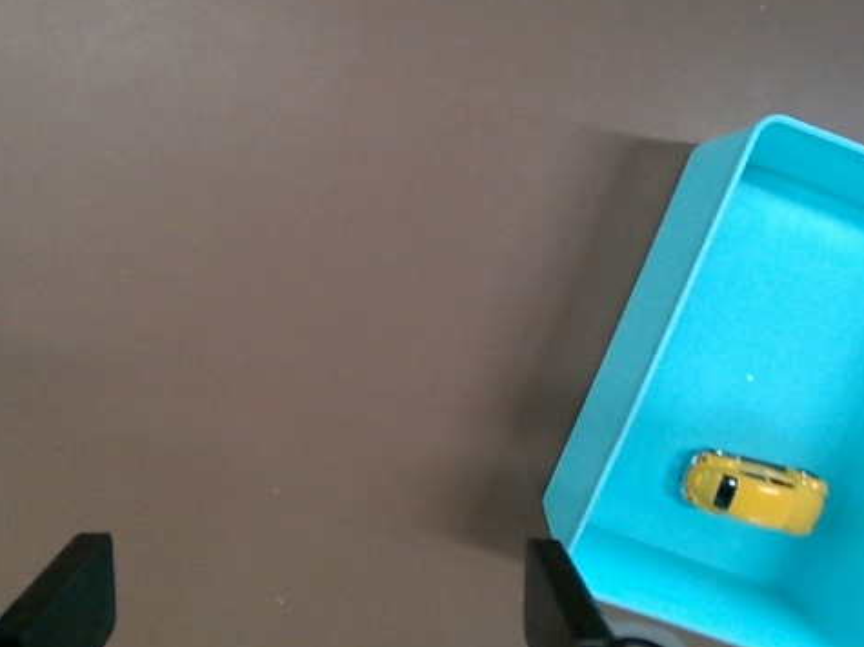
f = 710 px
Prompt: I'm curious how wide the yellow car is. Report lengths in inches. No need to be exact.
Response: Side to side, the width of the yellow car is about 2in.

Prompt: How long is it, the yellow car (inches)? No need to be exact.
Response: The actual length of the yellow car is close to 4in.

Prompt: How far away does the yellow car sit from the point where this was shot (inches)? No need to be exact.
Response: Relative to the camera, the yellow car sits at a depth of 20in.

